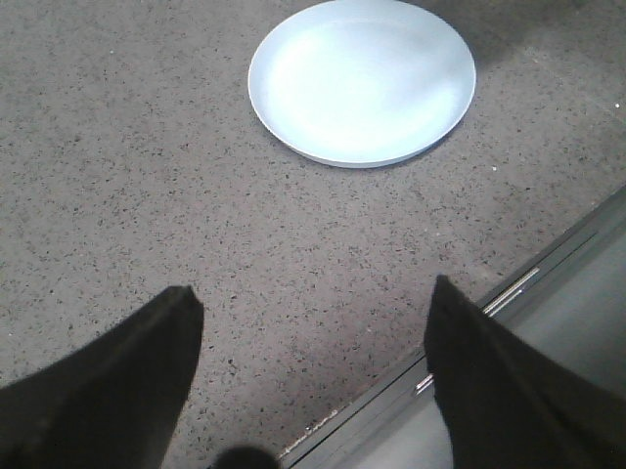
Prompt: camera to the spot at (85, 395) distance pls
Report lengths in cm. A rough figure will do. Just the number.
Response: 7

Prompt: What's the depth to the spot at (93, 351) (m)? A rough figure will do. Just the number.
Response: 0.08

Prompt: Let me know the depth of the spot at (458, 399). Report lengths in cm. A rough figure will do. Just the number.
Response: 10

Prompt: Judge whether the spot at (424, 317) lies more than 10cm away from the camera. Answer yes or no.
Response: yes

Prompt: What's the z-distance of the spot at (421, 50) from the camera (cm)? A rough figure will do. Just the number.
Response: 42

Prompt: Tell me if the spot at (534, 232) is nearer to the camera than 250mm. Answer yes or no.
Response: no

